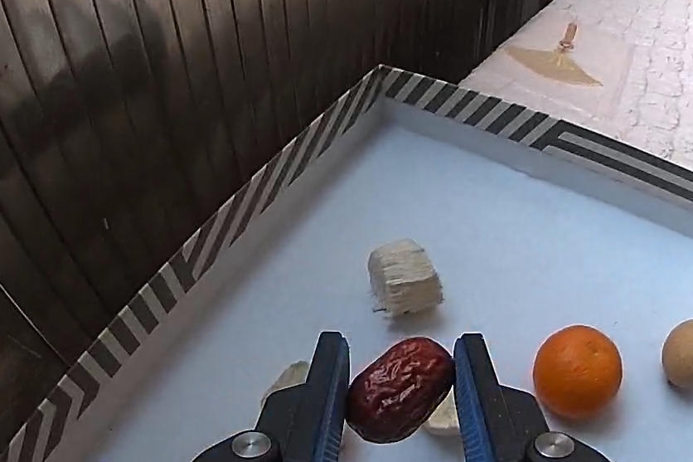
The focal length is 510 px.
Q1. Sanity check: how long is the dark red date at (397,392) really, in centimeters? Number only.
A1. 2.8

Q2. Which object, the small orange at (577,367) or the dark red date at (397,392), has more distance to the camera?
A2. small orange

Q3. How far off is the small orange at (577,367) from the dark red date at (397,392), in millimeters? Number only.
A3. 75

